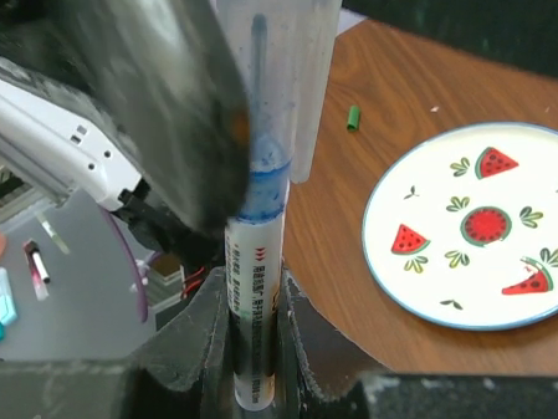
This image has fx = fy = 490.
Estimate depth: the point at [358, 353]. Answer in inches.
approximately 3.3 in
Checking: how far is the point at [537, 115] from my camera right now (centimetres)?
approximately 47.9 cm
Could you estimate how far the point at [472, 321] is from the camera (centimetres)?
approximately 38.6 cm
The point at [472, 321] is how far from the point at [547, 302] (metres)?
approximately 0.055 m
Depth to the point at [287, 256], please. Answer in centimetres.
approximately 52.6 cm
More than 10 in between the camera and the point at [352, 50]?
yes
